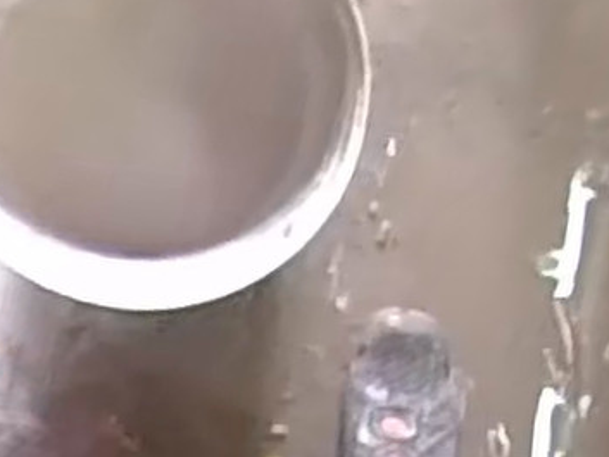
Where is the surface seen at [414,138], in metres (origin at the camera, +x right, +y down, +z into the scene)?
(0.103, -0.084, 1.207)

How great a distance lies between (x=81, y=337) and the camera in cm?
113.4

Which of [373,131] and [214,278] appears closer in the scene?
[214,278]

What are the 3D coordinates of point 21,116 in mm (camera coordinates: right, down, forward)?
(-264, -105, 1208)

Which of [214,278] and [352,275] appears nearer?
[214,278]

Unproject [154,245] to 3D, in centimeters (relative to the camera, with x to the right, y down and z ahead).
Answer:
(-13.5, 1.5, 116.6)

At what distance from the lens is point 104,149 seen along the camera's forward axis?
1.18m

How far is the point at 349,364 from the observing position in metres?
1.18

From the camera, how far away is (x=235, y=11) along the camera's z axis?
1.06 metres

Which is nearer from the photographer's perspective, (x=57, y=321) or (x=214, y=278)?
(x=214, y=278)

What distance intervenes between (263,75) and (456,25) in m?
0.23

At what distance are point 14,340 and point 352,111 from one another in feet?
1.41

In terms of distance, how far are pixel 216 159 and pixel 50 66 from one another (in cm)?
19.3

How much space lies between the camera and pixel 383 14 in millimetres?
1182

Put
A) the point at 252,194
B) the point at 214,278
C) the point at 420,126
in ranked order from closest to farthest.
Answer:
the point at 214,278 → the point at 252,194 → the point at 420,126

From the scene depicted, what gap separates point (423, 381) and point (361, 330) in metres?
0.07

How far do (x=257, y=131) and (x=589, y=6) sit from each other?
36.0 centimetres

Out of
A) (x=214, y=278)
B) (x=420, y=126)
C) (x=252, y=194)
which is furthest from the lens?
(x=420, y=126)

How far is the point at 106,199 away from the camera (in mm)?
1186

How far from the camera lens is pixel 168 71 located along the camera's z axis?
3.675 ft

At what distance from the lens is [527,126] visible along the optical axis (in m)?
1.23

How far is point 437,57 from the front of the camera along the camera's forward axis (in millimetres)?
1192

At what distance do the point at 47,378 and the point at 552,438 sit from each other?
48.0 cm
